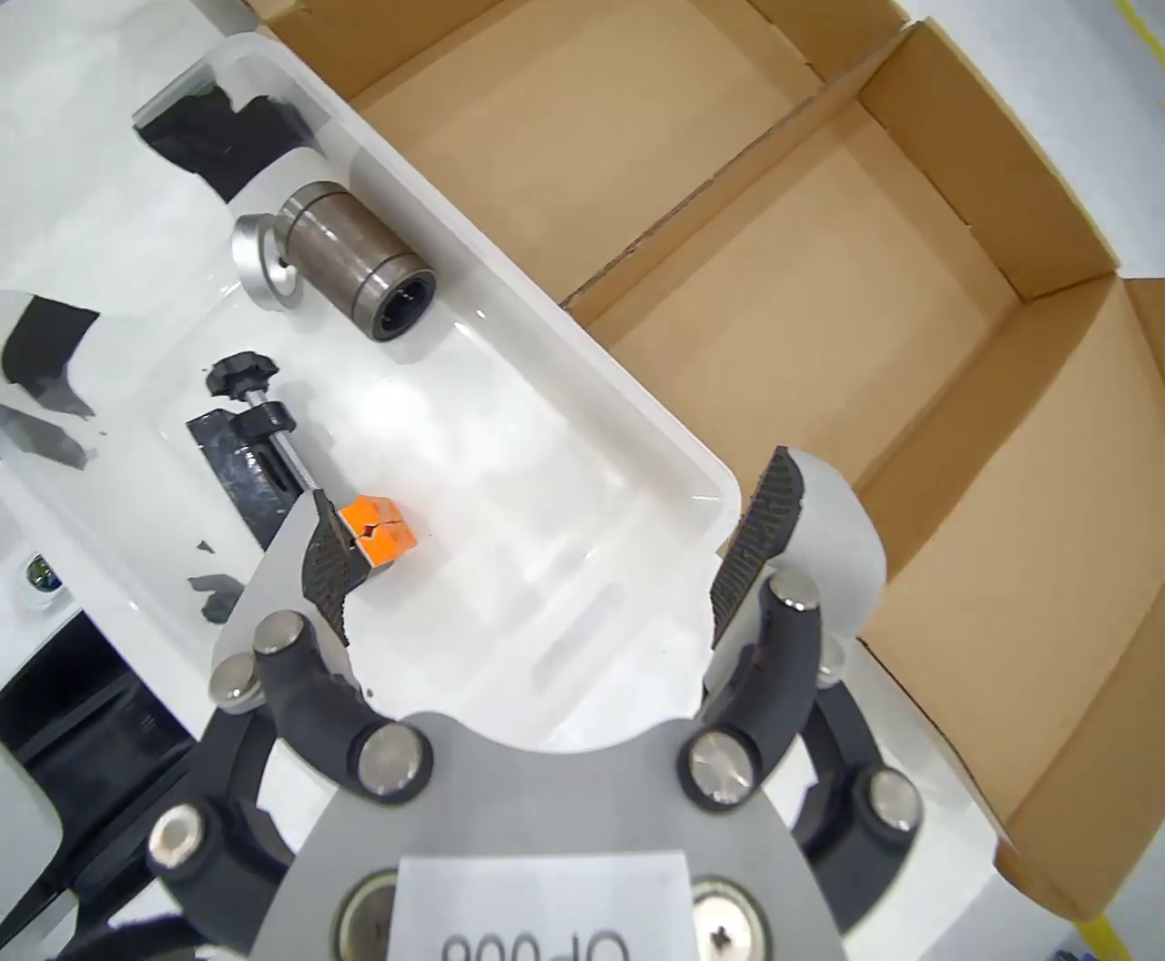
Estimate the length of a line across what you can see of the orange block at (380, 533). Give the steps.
Real size: about 3.5 cm
Opposite edges: (359, 496), (396, 559)
Size in the image = sqrt((396 - 359)^2 + (559 - 496)^2) = 73 px
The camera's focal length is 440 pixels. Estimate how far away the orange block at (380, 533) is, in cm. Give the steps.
Depth = focal length * real size / size in the image = 440 * 3.5 / 73 = 21.1 cm
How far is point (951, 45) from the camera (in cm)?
22.8
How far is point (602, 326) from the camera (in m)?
0.275
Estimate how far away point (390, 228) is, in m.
0.229
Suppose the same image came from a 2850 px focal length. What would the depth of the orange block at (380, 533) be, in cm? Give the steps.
Depth = focal length * real size / size in the image = 2850 * 3.5 / 73 = 136.6 cm
